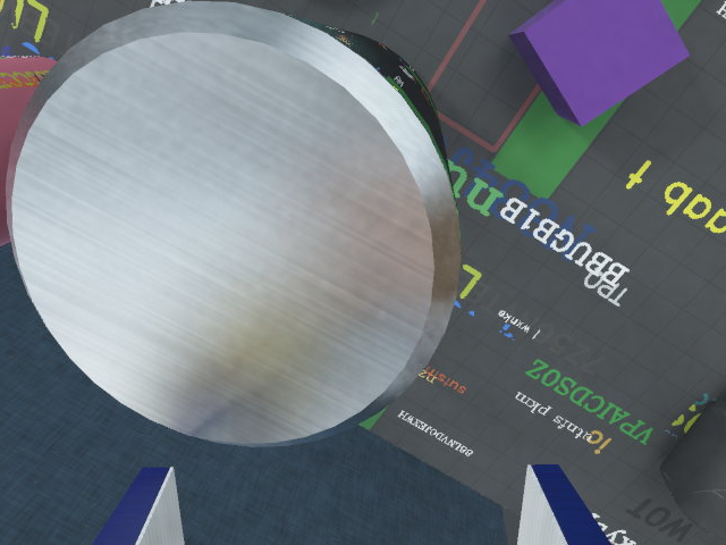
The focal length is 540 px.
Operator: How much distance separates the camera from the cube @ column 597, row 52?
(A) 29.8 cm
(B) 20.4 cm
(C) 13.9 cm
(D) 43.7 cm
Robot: (C) 13.9 cm
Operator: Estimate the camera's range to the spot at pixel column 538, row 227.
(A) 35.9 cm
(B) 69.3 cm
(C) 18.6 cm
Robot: (C) 18.6 cm
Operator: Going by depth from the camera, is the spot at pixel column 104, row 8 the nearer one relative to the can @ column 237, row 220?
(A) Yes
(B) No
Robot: (B) No
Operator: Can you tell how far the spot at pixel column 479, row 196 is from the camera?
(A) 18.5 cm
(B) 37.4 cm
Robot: (A) 18.5 cm
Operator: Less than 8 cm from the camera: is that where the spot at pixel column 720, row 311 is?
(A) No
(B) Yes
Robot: (A) No
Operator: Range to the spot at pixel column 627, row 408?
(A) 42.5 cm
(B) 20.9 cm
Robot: (B) 20.9 cm
